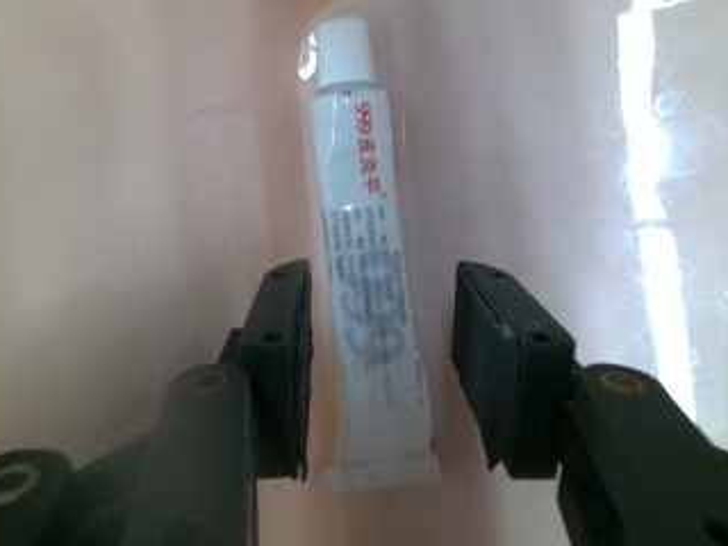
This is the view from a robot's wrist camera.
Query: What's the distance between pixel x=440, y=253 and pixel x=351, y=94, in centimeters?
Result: approx 5.4 cm
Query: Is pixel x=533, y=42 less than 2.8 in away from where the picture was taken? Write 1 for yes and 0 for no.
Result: 0
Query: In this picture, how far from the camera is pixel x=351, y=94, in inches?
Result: It's about 5.0 in away.
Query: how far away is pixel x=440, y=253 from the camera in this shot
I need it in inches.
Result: 5.9 in.
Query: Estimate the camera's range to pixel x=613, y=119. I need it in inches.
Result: It's roughly 5.3 in from the lens.
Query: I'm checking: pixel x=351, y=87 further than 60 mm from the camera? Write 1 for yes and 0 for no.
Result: 1
